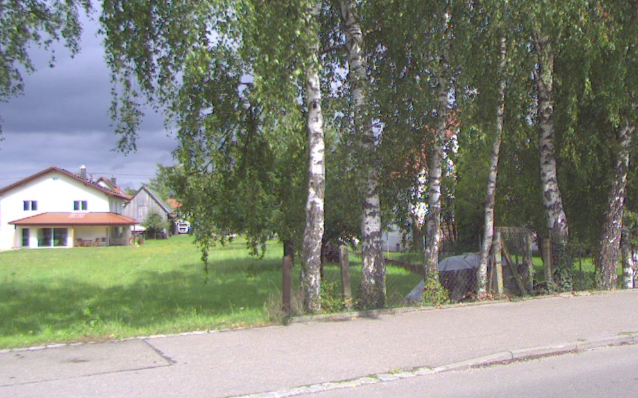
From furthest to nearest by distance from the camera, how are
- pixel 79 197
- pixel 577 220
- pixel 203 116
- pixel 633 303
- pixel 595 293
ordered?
pixel 79 197 → pixel 577 220 → pixel 203 116 → pixel 595 293 → pixel 633 303

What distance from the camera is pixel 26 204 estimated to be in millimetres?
71750

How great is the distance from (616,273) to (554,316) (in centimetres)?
480

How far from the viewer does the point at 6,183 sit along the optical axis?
7101cm

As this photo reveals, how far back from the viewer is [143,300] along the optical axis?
17.6 m

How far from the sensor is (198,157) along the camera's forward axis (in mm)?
13341

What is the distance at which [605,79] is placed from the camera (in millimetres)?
9191

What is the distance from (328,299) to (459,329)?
2115 millimetres

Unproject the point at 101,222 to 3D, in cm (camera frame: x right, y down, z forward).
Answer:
(-2446, 256, 7300)

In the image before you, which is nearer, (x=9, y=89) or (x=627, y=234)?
(x=9, y=89)

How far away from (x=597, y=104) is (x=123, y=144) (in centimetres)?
787

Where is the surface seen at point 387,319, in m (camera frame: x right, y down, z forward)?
(0.91, 1.51, 8.16)

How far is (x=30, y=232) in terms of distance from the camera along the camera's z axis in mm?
70208

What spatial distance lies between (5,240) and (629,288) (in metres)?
72.2

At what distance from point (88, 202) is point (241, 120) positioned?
210ft

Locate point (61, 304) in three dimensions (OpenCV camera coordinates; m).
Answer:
(-7.08, 2.81, 17.91)

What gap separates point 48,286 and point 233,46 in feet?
61.8

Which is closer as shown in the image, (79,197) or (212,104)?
(212,104)

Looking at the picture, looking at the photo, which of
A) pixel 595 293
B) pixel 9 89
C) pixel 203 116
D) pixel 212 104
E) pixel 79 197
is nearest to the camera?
pixel 9 89

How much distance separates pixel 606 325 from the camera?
773cm

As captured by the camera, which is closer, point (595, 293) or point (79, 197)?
point (595, 293)

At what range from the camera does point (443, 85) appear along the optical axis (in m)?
8.78

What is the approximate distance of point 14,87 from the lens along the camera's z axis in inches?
306
